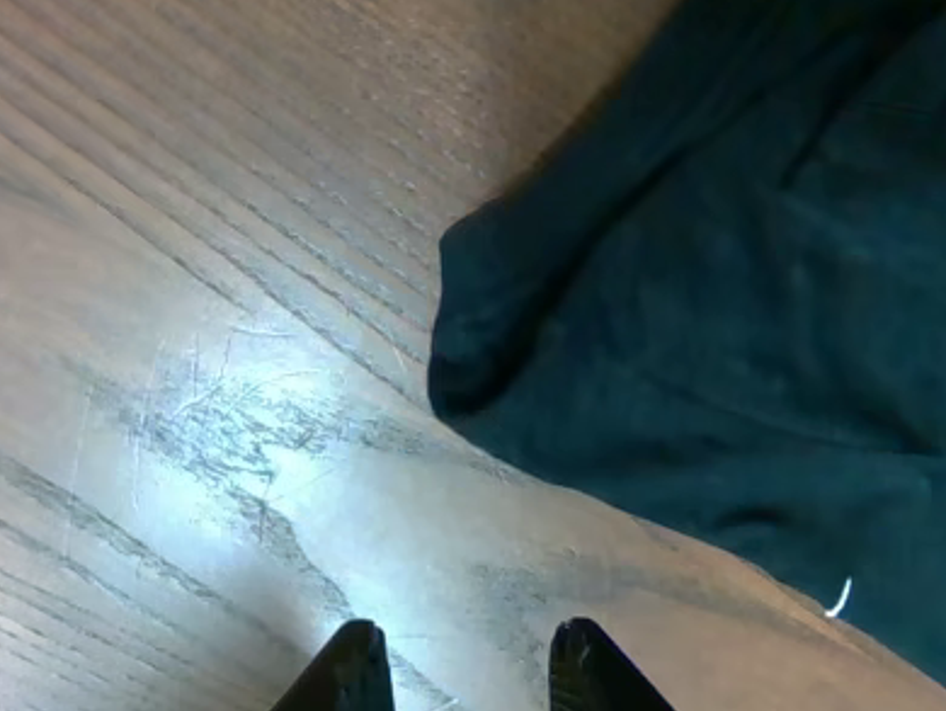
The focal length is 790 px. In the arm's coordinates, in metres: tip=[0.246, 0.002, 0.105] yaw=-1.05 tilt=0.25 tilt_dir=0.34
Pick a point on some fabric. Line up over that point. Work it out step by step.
Fabric: at (808, 331)
Where the gripper would land: (447, 416)
Gap right in the image ~ 0.094 m
Gap up in the image ~ 0.023 m
Image right, in the arm's axes = (cos(yaw), sin(yaw)) = (cos(-1.05), sin(-1.05)) = (0.498, -0.867)
Image up, in the arm's axes = (-sin(yaw), cos(yaw)) = (0.867, 0.498)
Move = gap right * image right + gap up * image up = 0.094 * (0.498, -0.867) + 0.023 * (0.867, 0.498) = (0.067, -0.070) m
New position = tip + move = (0.246, 0.002) + (0.067, -0.070) = (0.313, -0.068) m
Distance to move = sqrt(0.067**2 + (-0.070)**2) = 0.097 m
Already lined up (within 0.02 m)? 0.097 >= 0.02, so no
